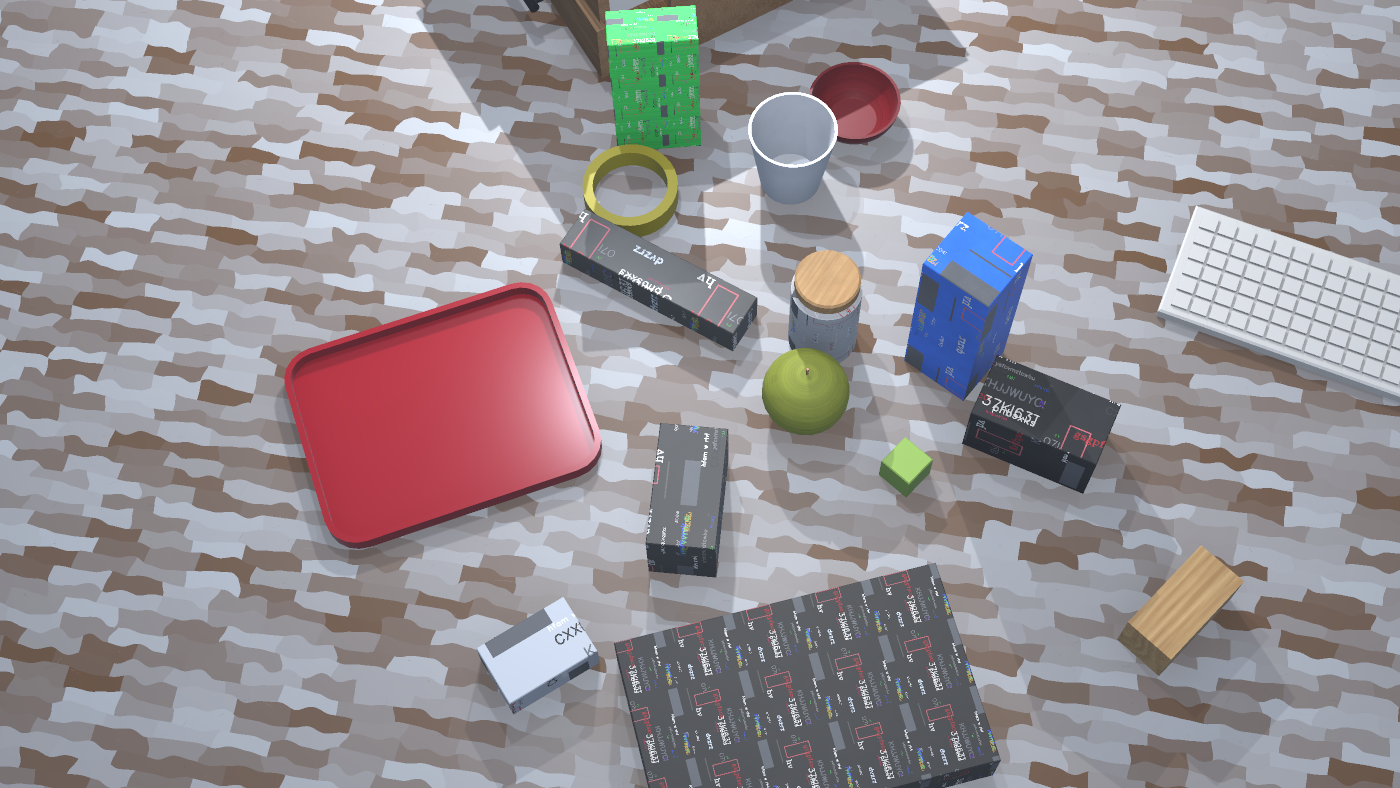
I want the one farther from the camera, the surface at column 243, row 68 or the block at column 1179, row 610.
The surface at column 243, row 68.
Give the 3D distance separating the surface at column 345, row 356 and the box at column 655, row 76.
41 centimeters.
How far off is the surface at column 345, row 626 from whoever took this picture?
167 centimeters.
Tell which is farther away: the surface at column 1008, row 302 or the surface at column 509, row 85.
The surface at column 509, row 85.
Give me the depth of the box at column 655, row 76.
177 centimeters.
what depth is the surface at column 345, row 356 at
179 centimeters.
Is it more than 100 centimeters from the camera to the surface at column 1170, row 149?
Yes.
